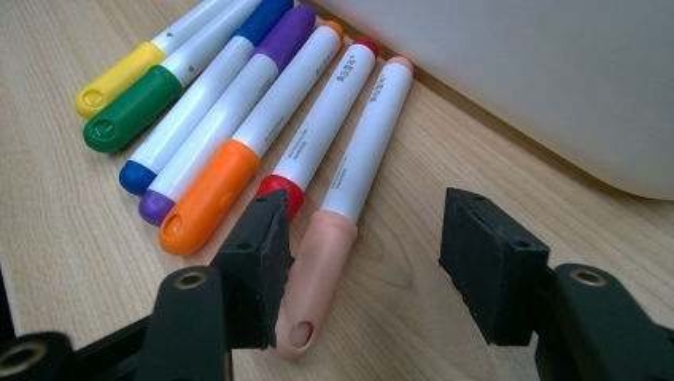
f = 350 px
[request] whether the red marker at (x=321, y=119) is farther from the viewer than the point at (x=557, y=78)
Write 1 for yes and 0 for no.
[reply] 1
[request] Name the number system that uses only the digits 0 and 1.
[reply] Binary
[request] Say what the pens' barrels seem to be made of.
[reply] Plastic
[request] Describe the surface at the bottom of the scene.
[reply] It is a flat, light surface with a wood grain pattern.
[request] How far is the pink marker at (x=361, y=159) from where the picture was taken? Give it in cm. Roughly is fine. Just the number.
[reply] 13
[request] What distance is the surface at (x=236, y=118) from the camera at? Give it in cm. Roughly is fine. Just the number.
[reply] 15
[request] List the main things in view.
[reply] Markers, black gripper fingers, a smooth white object
